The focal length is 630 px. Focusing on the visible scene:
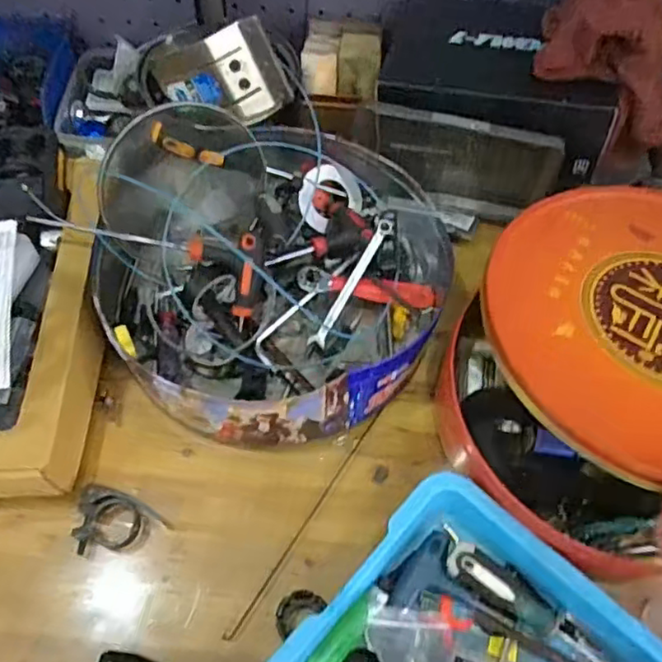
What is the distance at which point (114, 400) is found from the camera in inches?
21.71

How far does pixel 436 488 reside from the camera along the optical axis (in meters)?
0.478

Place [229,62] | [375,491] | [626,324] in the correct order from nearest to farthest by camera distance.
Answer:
[626,324] → [375,491] → [229,62]

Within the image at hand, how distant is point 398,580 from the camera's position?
18.26 inches

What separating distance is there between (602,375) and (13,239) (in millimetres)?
471

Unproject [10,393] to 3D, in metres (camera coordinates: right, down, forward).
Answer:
(-0.245, 0.048, 0.480)

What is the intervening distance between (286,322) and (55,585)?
0.277 metres

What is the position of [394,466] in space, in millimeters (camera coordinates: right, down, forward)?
(56, 118, 548)

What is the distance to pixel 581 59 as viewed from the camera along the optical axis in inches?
20.55

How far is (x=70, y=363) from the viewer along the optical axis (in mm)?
508

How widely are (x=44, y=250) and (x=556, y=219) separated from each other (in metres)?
0.451

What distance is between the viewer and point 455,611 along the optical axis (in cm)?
46.8

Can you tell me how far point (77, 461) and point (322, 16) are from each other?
518 millimetres

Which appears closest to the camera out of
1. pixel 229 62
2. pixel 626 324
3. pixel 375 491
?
pixel 626 324

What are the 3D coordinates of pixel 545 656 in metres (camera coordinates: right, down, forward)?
(0.157, 0.239, 0.461)

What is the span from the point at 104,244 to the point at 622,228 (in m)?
0.445

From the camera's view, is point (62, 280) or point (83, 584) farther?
point (62, 280)

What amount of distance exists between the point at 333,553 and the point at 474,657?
128mm

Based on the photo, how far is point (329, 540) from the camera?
509 mm

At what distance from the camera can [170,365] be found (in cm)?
53.4

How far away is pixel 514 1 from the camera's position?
0.639 metres

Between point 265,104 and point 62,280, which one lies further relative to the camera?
point 265,104
